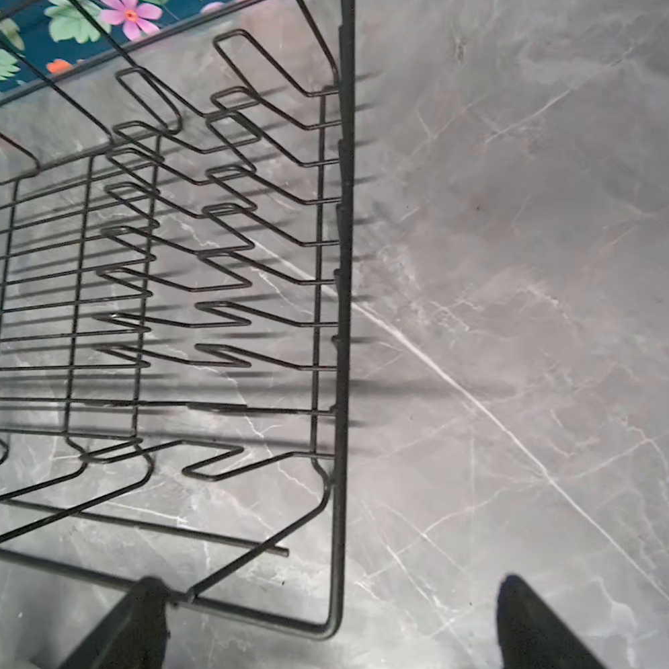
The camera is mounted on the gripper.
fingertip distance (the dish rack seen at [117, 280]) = 357 mm.
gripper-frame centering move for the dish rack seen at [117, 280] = Left by 174 mm, then down by 44 mm.
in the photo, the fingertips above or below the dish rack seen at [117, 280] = Below.
